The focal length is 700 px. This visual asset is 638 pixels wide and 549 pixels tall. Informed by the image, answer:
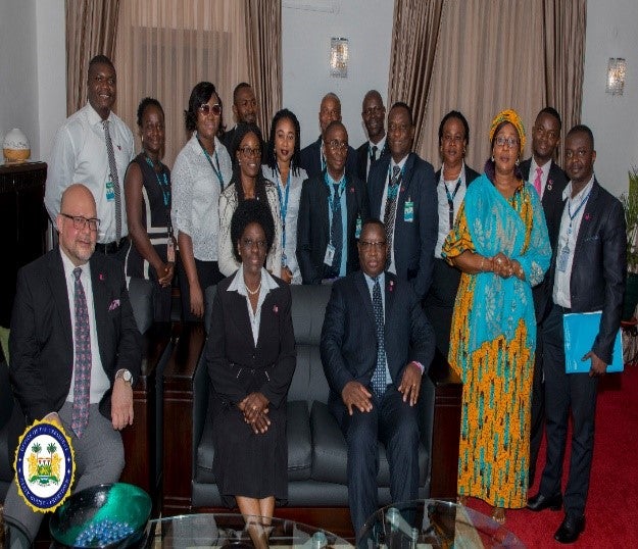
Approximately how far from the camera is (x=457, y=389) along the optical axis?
327 centimetres

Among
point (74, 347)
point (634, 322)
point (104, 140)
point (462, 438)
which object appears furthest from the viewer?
point (634, 322)

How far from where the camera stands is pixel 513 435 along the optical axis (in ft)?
11.6

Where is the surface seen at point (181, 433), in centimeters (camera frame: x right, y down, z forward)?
(-64, 74, 328)

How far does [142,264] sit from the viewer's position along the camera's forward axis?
441 cm

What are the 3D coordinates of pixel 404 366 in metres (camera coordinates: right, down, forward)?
(0.43, 0.47, 3.56)

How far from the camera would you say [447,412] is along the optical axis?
3.28 meters

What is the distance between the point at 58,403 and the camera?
3.03 m

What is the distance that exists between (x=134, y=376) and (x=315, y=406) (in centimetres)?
105

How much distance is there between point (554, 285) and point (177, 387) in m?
1.94

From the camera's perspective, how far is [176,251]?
4.55 metres

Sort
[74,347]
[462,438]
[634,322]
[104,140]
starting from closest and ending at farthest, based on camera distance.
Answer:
[74,347] → [462,438] → [104,140] → [634,322]

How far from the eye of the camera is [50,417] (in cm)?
287

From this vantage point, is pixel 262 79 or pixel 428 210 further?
pixel 262 79

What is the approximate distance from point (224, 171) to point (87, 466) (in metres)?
2.03

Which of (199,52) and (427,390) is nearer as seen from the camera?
(427,390)

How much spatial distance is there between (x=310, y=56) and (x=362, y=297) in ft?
12.2

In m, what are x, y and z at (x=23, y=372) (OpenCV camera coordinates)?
(-1.23, 0.41, 2.94)

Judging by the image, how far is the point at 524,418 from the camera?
355cm

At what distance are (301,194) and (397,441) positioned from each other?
171cm

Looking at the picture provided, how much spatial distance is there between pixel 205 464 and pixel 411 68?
15.2 feet

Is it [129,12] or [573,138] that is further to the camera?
[129,12]

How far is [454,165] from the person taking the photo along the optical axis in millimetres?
4367
